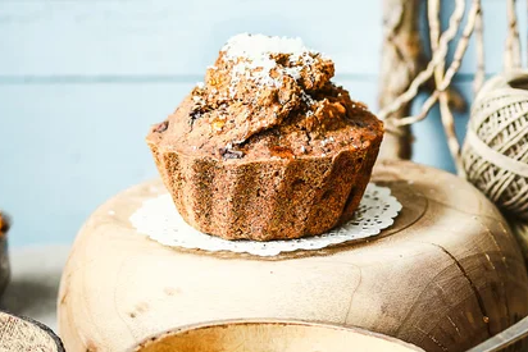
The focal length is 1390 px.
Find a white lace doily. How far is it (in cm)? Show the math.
Location: (187, 237)
Edge pixels: (136, 229), (392, 222)
Apparent size = √((392 − 136)² + (229 − 222)²) = 256 px
Real size ≈ 11.6 cm
Distance from the camera = focal length × real size ÷ apparent size = 1390 × 11.6 ÷ 256 = 63.0 cm
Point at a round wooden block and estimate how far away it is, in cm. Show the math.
Location: (331, 284)
Edge pixels: (62, 292), (523, 269)
Apparent size = √((523 − 62)² + (292 − 269)²) = 462 px
Real size ≈ 19.5 cm
Distance from the camera = focal length × real size ÷ apparent size = 1390 × 19.5 ÷ 462 = 58.7 cm
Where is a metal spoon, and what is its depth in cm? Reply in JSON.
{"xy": [490, 344], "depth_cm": 52.2}
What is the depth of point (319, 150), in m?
0.591
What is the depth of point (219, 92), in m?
0.606
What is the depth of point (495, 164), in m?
0.693
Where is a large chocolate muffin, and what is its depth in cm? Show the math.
Location: (267, 145)
Edge pixels: (156, 163), (382, 127)
Apparent size = √((382 − 156)² + (163 − 127)²) = 229 px
Real size ≈ 9.8 cm
Distance from the camera = focal length × real size ÷ apparent size = 1390 × 9.8 ÷ 229 = 59.5 cm
